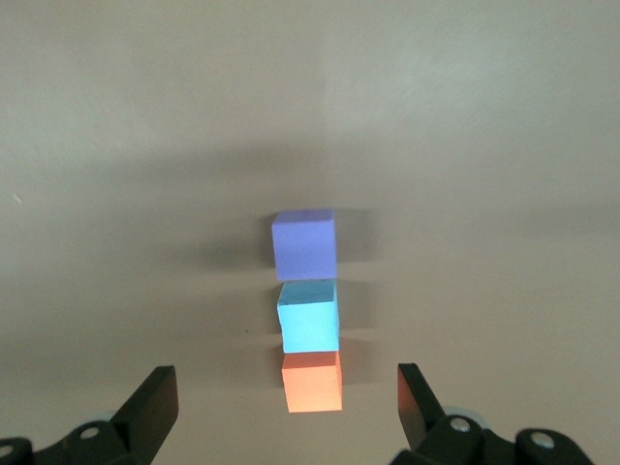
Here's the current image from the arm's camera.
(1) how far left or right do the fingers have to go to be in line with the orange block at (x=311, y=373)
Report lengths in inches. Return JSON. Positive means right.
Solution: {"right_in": 0.5}
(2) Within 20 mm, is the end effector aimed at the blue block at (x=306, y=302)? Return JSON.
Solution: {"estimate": false}
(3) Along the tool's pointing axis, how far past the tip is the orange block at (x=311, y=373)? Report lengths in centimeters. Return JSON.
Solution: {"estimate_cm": 24.5}
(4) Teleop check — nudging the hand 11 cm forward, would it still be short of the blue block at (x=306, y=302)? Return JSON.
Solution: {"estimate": true}
